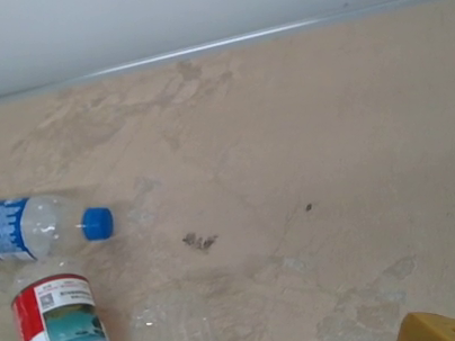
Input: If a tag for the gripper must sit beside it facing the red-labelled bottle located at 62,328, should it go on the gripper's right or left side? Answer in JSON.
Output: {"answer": "left"}
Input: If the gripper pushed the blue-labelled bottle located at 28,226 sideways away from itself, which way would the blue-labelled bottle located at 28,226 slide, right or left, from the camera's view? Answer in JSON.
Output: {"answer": "left"}
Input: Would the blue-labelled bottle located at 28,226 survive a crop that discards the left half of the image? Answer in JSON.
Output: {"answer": "no"}
